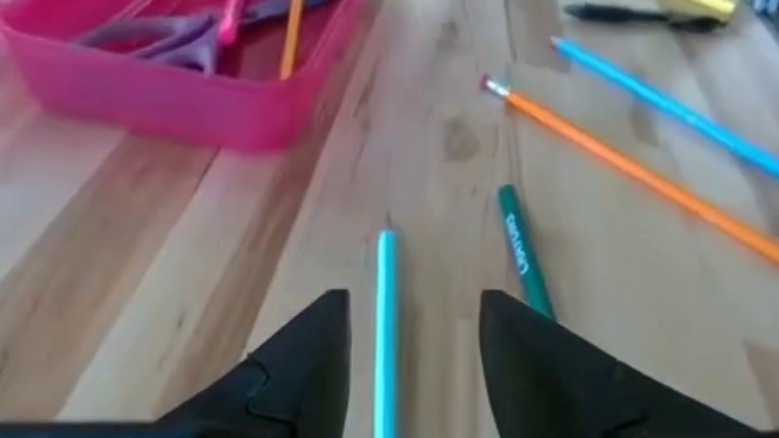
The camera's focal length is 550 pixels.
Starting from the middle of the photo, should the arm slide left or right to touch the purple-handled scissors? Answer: left
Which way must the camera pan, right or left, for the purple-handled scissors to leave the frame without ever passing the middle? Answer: right
